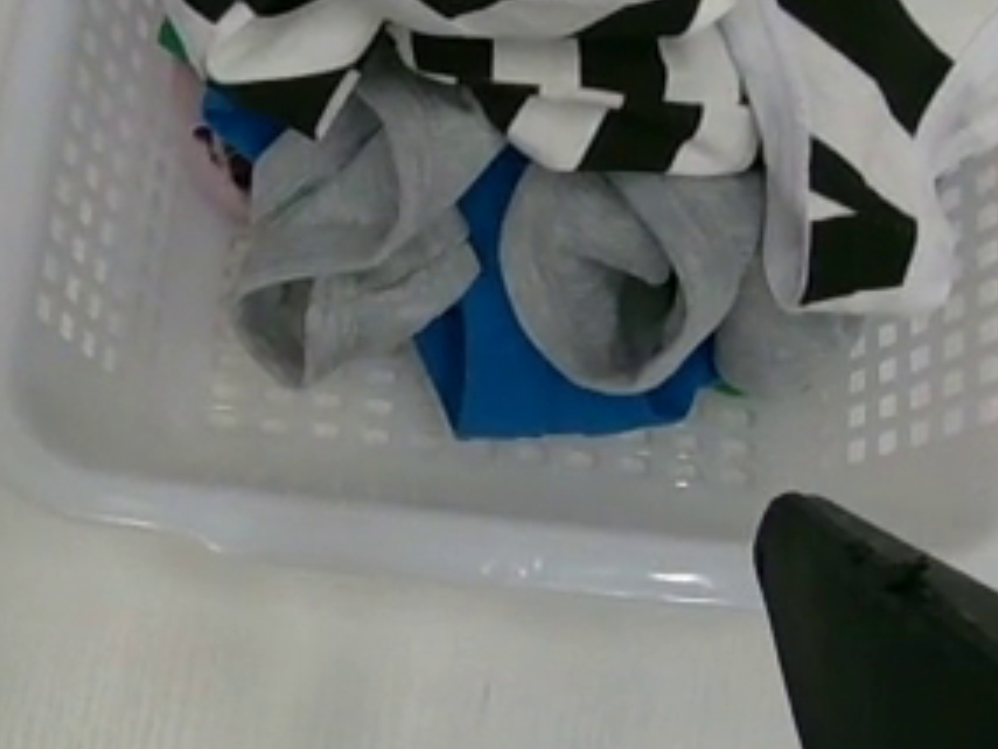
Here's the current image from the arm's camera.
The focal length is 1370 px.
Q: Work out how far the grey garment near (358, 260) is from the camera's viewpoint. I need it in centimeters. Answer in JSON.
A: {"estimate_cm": 33.3}
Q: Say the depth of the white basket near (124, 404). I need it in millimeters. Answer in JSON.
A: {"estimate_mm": 381}
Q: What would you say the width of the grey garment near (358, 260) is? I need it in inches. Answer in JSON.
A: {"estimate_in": 2.4}
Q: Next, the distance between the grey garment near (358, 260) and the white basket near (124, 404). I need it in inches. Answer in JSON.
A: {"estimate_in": 3.5}
